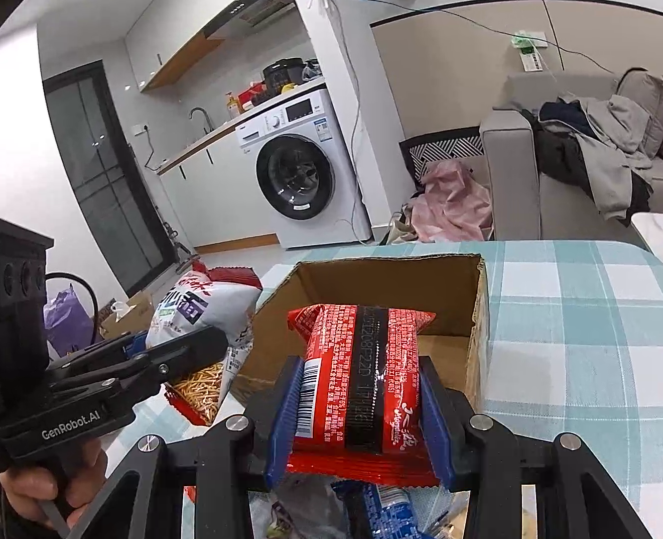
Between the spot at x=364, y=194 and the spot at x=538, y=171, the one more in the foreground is the spot at x=538, y=171.
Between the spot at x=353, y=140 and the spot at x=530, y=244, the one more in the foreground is the spot at x=530, y=244.
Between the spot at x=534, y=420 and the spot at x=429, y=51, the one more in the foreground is the spot at x=534, y=420.
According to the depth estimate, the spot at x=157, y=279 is two hundred thirty-three centimetres from the camera.
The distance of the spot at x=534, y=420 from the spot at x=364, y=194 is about one hundred fifty-four centimetres.
